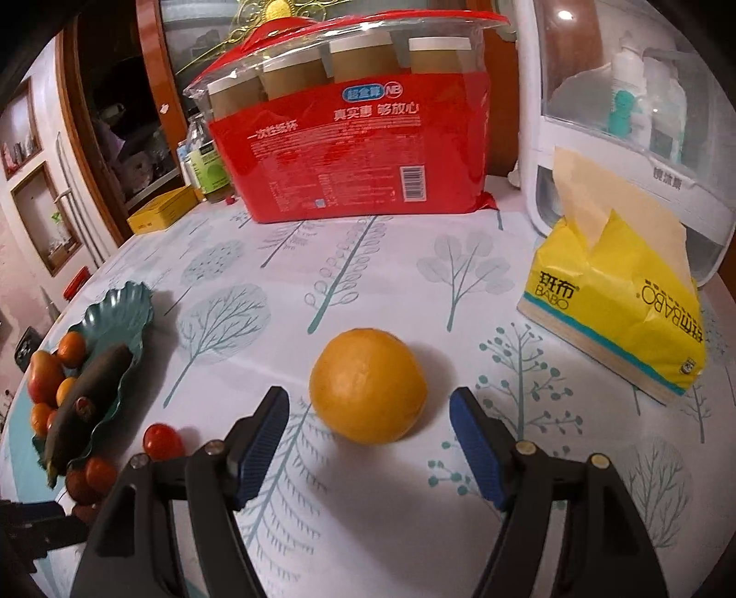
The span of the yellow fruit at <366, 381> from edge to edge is 5.0 cm.
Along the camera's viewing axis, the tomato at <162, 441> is 11.8 cm out.
